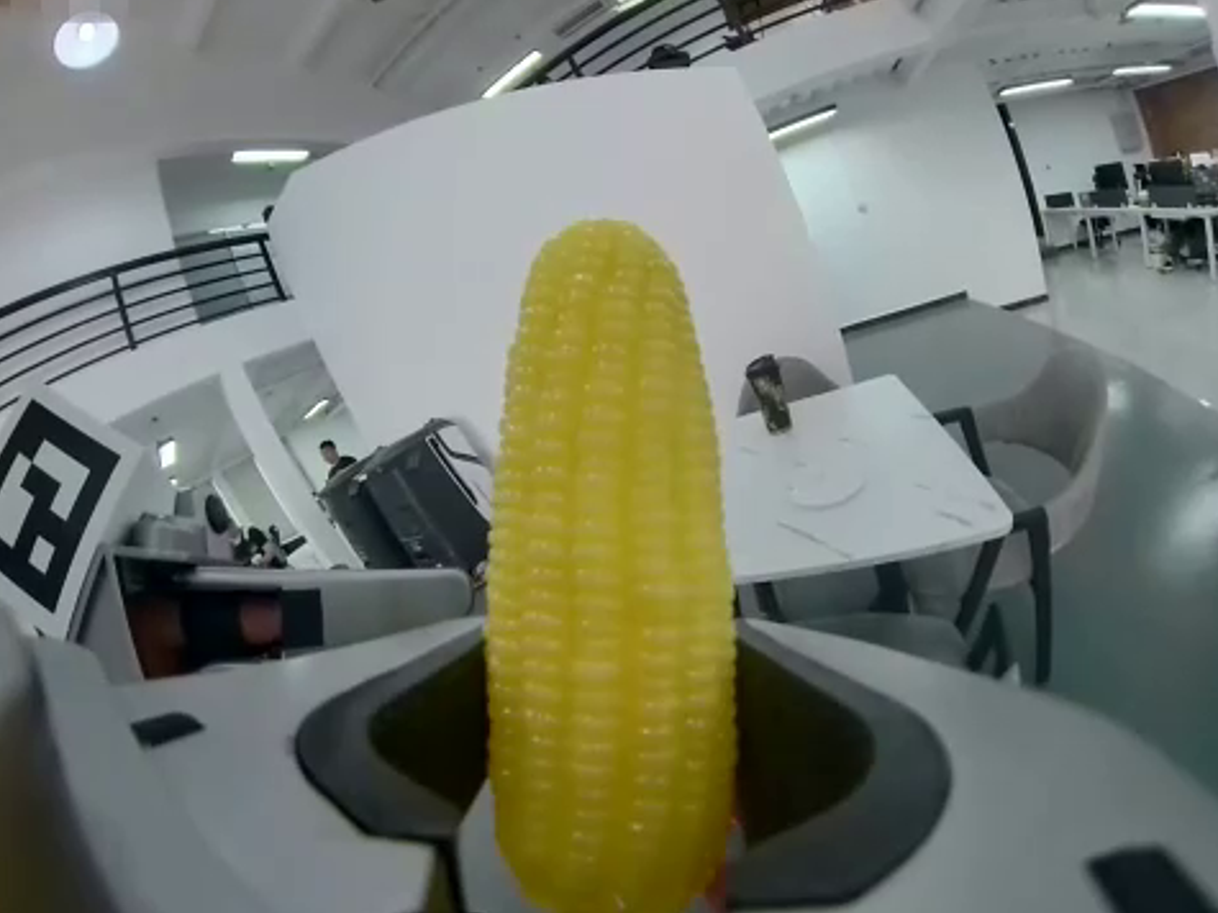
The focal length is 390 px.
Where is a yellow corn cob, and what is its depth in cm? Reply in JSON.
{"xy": [611, 575], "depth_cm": 8.0}
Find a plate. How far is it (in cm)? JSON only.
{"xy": [824, 480], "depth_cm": 68.6}
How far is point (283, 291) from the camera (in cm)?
319.1
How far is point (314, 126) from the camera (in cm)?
322.3
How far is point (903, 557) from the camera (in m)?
0.463
